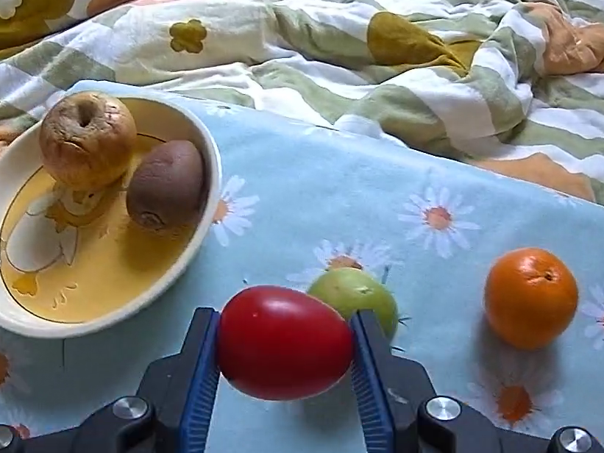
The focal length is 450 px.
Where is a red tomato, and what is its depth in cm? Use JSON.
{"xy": [282, 346], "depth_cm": 10.1}
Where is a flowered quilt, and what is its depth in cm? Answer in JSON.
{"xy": [352, 18], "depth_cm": 67.0}
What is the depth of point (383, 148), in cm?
33.1
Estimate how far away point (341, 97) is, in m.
0.617
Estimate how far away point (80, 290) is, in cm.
26.9
